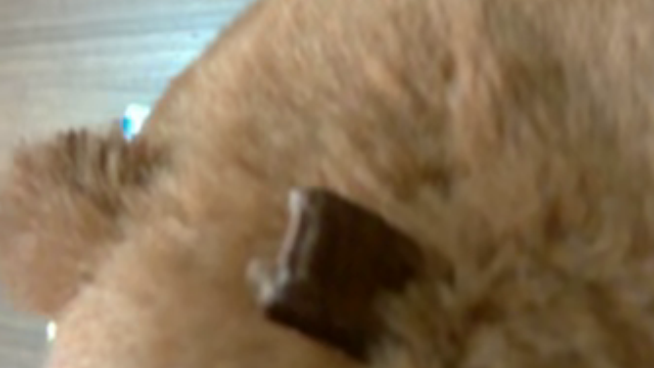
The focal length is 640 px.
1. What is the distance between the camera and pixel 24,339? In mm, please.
465 mm.
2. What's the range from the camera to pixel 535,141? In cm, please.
8 cm.
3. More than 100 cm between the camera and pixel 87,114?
No.
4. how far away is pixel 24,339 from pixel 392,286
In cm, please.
46 cm.
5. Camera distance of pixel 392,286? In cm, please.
7 cm.
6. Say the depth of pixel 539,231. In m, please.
0.07 m.
